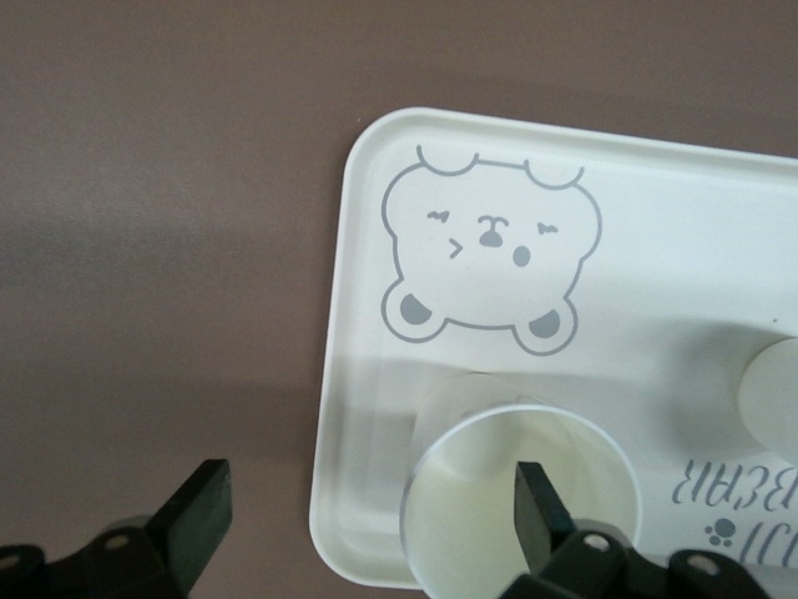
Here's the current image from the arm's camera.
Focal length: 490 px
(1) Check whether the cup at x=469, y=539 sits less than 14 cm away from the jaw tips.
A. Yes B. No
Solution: A
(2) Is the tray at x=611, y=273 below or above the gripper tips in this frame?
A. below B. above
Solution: B
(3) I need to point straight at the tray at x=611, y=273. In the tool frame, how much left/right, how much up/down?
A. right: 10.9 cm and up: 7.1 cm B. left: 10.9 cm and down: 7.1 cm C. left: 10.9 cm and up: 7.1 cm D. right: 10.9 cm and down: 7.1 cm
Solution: A
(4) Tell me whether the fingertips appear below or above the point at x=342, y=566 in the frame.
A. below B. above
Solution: B
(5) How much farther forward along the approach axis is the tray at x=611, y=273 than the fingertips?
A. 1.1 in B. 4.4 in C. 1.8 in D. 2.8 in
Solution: D
